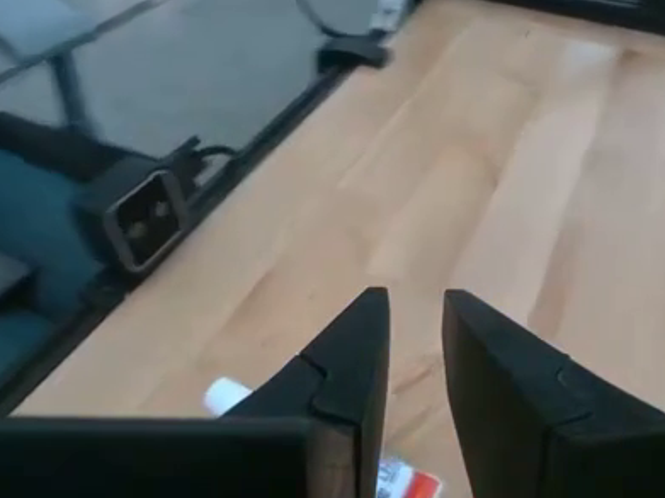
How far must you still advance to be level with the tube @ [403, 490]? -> 6.5 centimetres
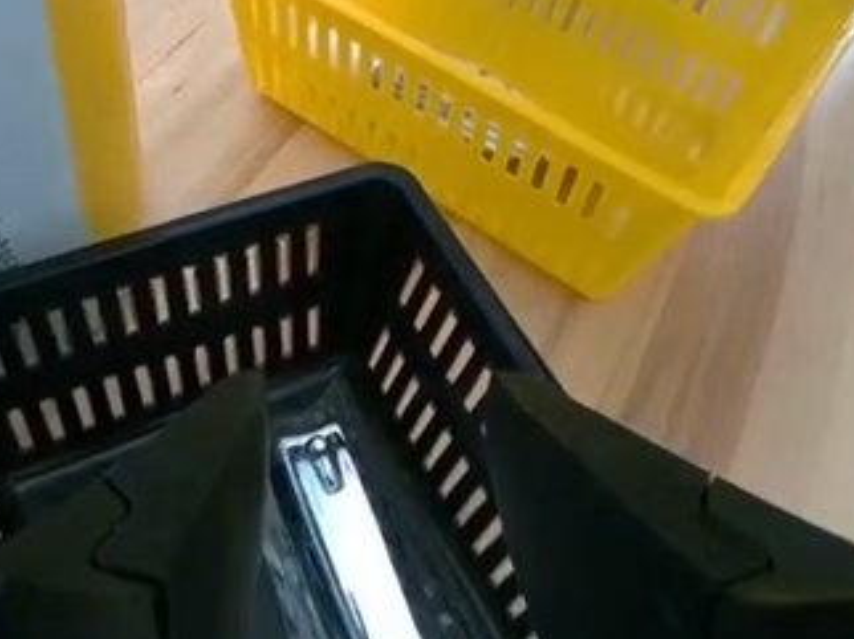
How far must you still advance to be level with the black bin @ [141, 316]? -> 6.4 centimetres
